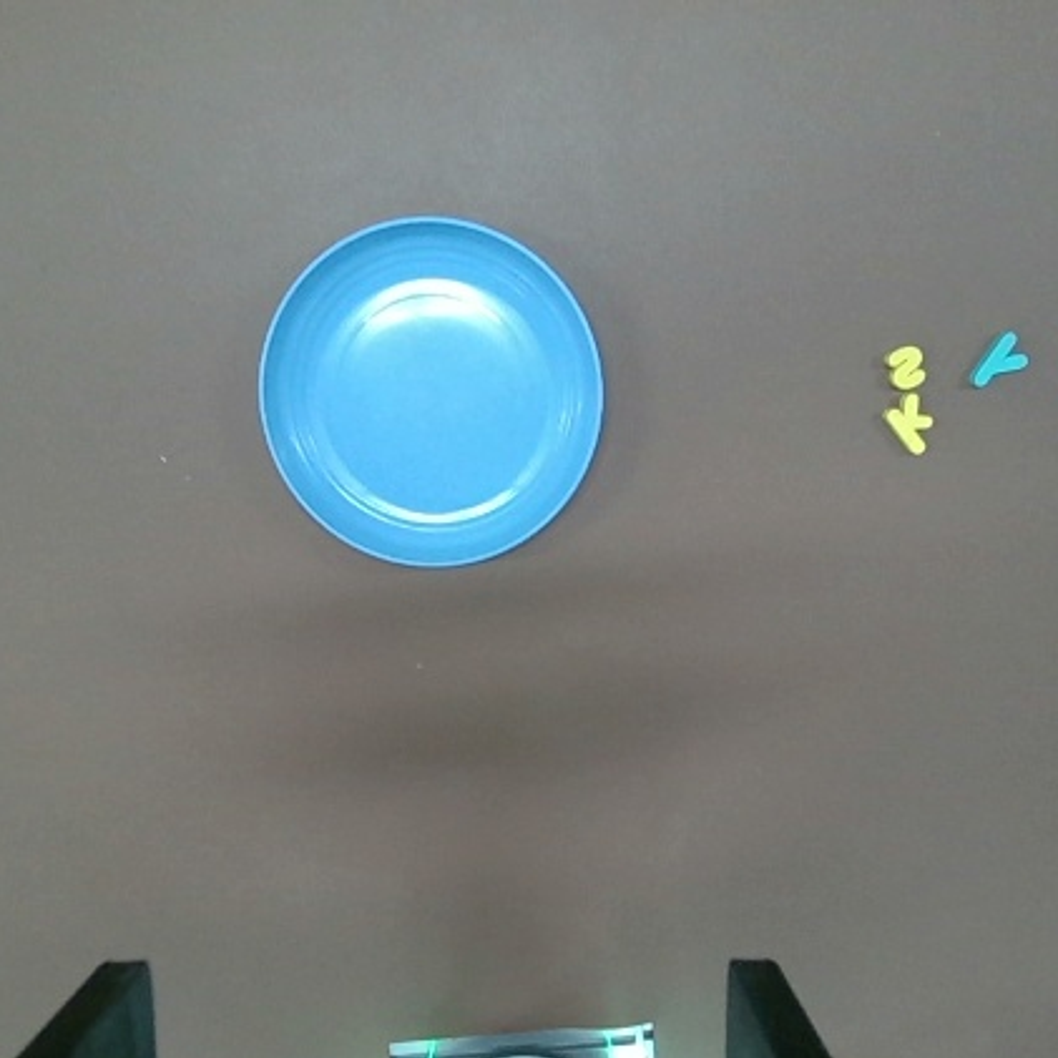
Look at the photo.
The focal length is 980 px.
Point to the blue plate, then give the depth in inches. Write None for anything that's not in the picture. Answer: (430, 390), 22.7 in
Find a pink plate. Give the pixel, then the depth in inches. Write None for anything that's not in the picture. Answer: None
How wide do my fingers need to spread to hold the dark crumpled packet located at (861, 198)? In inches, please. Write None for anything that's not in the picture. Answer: None
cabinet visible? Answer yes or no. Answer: no
